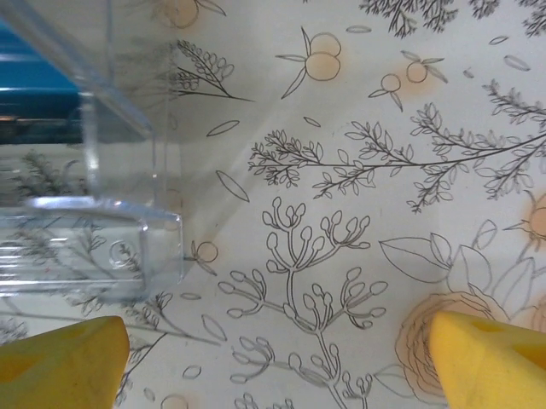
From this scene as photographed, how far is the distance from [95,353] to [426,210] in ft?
0.341

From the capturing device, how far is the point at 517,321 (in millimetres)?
114

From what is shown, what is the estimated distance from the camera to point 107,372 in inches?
3.28

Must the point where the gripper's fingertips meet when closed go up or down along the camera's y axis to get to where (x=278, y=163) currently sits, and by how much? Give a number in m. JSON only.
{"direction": "up", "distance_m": 0.049}

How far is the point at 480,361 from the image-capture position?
7.3cm

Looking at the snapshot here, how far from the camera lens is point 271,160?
0.107 meters

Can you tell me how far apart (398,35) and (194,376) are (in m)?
0.131

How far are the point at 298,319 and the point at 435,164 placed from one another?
0.226ft

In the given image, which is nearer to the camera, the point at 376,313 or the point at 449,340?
the point at 449,340

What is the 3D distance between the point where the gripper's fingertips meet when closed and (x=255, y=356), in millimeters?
26

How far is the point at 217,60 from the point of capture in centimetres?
10.5

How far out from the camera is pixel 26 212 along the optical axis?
0.346 ft

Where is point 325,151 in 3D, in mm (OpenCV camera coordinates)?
(16, -17, 108)

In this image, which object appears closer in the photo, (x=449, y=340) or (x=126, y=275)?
(x=449, y=340)

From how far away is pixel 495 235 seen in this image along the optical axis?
0.112m

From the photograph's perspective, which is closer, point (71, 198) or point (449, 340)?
point (449, 340)

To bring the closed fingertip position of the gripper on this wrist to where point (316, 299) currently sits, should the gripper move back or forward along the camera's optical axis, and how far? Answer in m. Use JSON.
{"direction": "forward", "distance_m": 0.018}

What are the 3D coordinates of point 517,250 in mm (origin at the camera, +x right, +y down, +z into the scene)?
(83, 16, 112)

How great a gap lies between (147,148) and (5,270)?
63 millimetres

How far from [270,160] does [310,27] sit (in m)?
0.044

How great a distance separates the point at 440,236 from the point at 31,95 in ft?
0.431

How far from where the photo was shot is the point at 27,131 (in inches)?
3.94

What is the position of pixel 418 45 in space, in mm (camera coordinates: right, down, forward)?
(46, -51, 106)

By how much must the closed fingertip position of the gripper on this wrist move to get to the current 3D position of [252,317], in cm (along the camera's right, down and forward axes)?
(-0.9, 0.2, 1.8)

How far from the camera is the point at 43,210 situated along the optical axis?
0.347 feet
